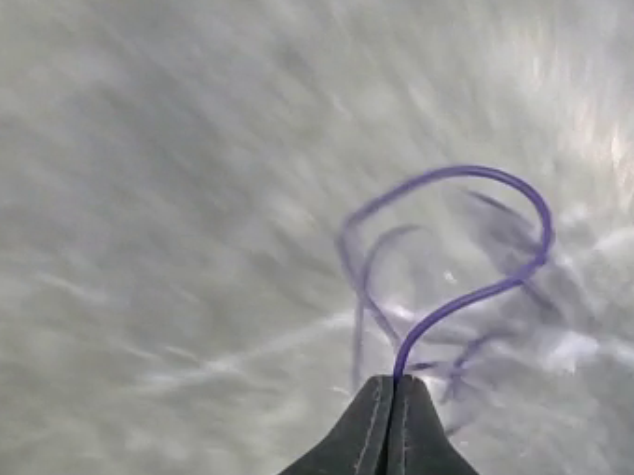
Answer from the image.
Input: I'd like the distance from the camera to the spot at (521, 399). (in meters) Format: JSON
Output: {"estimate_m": 0.237}
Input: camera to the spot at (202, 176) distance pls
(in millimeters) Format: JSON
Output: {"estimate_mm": 296}
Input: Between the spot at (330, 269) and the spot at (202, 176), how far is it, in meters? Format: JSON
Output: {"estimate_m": 0.065}
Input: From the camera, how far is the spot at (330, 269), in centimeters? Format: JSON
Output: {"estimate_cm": 27.0}
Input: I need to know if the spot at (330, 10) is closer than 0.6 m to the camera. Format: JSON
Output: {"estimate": true}
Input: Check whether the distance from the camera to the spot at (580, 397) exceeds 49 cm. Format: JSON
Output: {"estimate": false}
